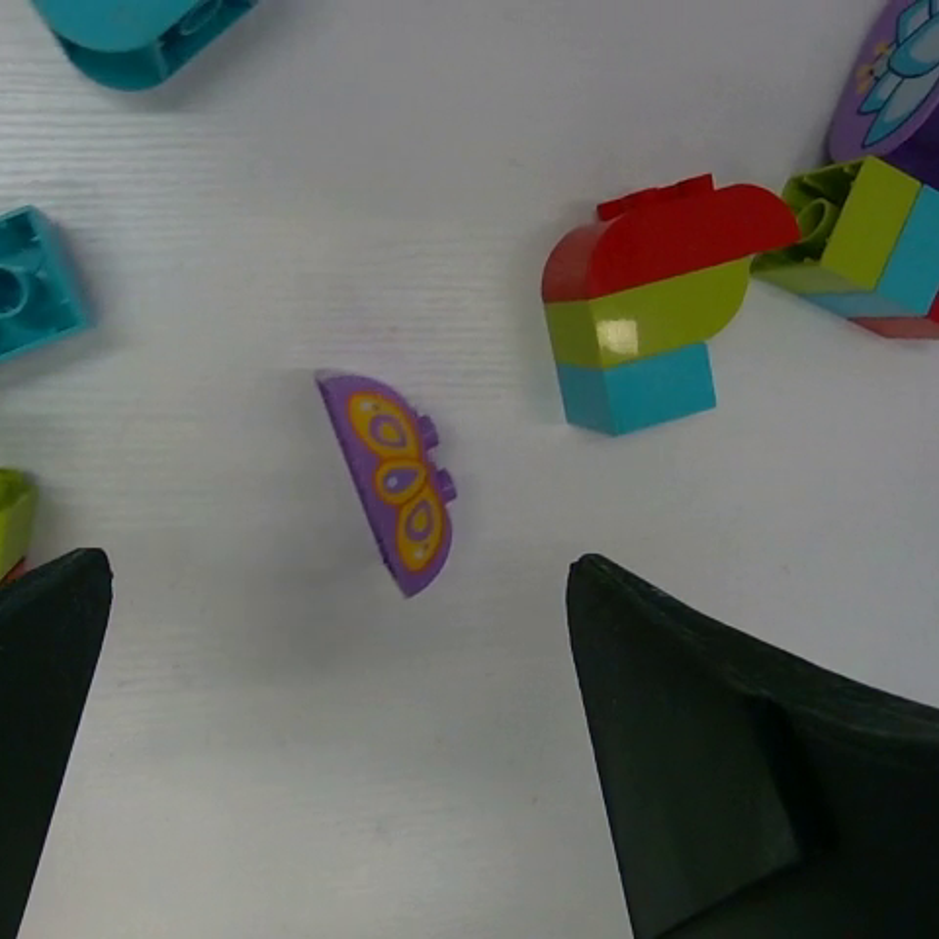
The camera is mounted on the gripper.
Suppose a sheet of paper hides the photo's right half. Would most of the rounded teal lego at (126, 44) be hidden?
No.
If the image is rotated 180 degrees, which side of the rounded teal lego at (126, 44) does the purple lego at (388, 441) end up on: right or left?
Left.
